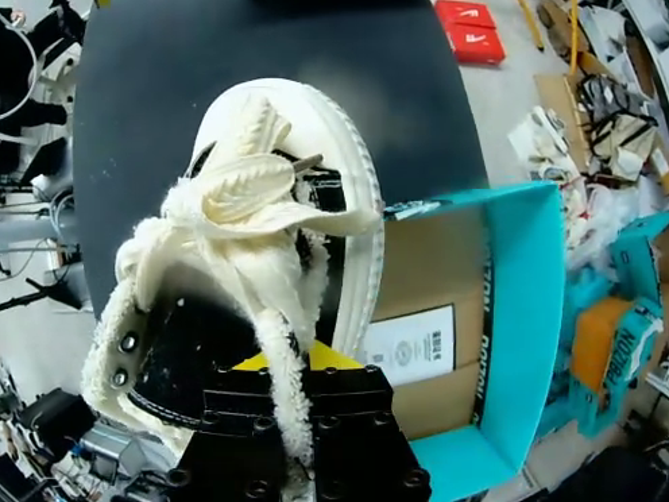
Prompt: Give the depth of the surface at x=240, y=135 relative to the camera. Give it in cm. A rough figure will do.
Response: 10

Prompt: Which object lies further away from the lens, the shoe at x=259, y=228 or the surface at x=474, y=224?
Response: surface at x=474, y=224

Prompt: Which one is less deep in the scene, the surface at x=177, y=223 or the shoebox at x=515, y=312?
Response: surface at x=177, y=223

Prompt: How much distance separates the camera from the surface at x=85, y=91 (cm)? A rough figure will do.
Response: 33

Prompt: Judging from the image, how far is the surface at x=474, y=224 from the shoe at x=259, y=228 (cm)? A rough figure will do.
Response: 34

